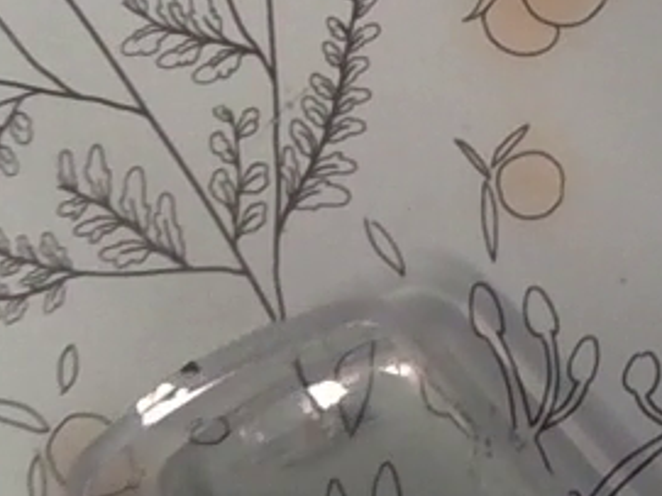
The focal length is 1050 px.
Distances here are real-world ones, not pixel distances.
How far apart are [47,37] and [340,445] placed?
2.13 inches

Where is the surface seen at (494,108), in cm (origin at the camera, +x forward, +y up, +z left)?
(10.4, 1.4, -1.7)

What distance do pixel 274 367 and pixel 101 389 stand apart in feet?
0.064

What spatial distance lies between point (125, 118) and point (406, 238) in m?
0.033

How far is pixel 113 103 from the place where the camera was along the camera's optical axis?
0.376 feet

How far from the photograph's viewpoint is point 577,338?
10.1cm

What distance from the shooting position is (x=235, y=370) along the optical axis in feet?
0.363

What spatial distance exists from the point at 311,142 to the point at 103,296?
2.8 centimetres

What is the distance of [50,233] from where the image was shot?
11.6 centimetres

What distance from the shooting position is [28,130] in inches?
4.62

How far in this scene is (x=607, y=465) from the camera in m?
0.100

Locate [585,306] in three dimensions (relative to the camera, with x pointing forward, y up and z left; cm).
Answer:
(10.1, -0.6, -2.5)

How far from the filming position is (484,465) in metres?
0.103

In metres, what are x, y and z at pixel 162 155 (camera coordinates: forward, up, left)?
(0.113, 0.010, 0.017)

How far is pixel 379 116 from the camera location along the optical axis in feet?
0.351

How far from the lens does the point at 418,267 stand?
106mm

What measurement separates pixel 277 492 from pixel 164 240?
29 mm

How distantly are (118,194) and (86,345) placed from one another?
0.017m
